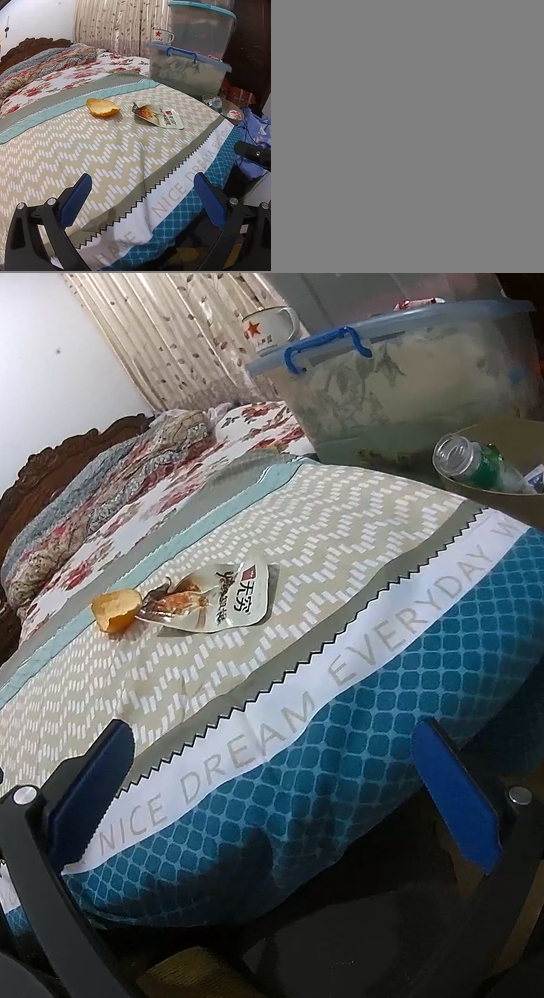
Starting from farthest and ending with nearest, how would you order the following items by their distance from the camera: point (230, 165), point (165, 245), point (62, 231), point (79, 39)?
point (79, 39), point (230, 165), point (165, 245), point (62, 231)

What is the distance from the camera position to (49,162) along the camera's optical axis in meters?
0.186

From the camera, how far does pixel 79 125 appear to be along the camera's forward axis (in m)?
0.270

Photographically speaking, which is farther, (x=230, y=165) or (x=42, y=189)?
(x=230, y=165)

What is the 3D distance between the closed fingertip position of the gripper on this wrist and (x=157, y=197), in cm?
6.2

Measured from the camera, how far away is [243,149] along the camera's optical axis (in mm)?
117

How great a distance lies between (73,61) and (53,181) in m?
1.507

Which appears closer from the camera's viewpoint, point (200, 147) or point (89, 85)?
point (200, 147)

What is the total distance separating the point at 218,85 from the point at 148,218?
0.637 m

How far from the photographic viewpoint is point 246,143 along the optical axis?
0.381 feet

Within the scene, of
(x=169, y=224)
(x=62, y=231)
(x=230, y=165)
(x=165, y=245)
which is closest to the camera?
(x=62, y=231)

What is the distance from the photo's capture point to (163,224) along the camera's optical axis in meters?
0.132

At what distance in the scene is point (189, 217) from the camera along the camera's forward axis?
13.9 cm

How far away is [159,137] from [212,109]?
0.985 feet

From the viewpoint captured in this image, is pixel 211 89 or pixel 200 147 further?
pixel 211 89

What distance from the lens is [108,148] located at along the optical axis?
22.3 cm

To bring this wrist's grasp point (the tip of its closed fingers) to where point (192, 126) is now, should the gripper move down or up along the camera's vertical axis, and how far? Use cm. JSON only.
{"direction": "up", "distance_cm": 6.4}

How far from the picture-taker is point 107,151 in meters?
0.219

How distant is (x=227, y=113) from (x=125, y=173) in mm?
581

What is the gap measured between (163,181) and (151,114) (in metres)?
0.168

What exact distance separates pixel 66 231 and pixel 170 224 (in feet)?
0.443

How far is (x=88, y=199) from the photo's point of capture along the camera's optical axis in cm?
15.0

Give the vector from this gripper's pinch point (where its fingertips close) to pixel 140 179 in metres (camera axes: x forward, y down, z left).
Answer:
(0.049, 0.024, 0.002)

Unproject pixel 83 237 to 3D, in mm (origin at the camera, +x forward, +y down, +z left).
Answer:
(109, 121, 65)

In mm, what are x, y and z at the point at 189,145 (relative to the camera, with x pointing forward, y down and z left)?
(247, 20, -110)

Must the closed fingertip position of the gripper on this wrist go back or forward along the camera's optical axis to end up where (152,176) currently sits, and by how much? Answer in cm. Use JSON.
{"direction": "forward", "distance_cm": 5.9}

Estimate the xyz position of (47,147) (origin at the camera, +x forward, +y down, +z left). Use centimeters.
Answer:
(21.1, 2.1, 17.6)
